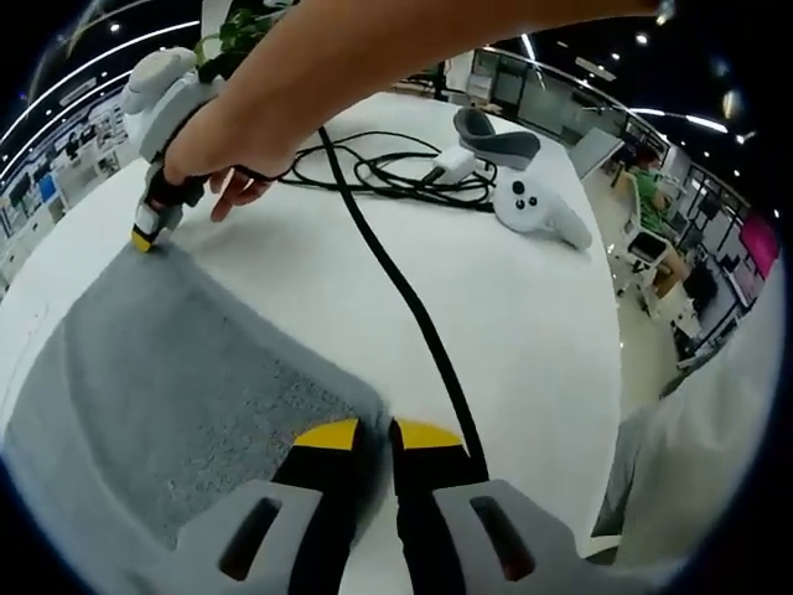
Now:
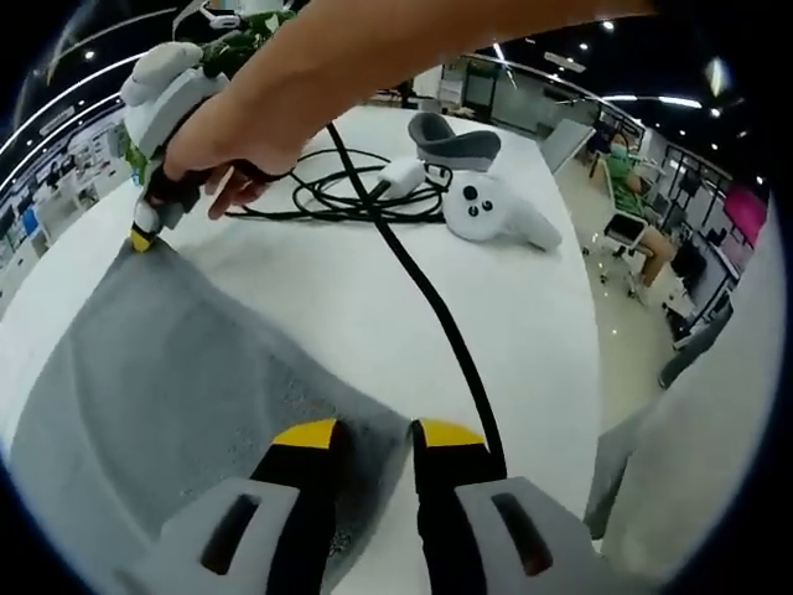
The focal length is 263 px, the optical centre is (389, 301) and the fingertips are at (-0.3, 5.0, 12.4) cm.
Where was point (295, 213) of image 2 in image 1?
[356, 186]
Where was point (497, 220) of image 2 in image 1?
[540, 215]
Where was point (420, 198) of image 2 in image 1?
[469, 188]
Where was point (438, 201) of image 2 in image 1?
[485, 192]
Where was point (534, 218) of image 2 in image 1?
[570, 218]
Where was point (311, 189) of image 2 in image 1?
[370, 165]
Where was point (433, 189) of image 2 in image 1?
[479, 180]
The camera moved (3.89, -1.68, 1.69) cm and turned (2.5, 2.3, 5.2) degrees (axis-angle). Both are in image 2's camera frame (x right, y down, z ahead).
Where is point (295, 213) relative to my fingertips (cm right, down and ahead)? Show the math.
Same point in image 1: (356, 186)
Lens distortion: too large to triangulate
Estimated depth ≈ 25.1 cm
Right of the camera ≈ -9.8 cm
Down from the camera ≈ -9.1 cm
From the fingertips = (right, down, depth) - fingertips = (-9.8, -9.1, 25.1) - (-0.3, 5.0, 12.4) = (-9.5, -14.1, 12.7) cm
Between the fingers? no
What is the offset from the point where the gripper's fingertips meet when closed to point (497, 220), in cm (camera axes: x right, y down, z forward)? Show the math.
Same point in image 1: (540, 215)
Lens distortion: too large to triangulate
Estimated depth ≈ 22.8 cm
Right of the camera ≈ 10.3 cm
Down from the camera ≈ -7.8 cm
From the fingertips = (right, down, depth) - fingertips = (10.3, -7.8, 22.8) - (-0.3, 5.0, 12.4) = (10.6, -12.8, 10.4) cm
Between the fingers? no
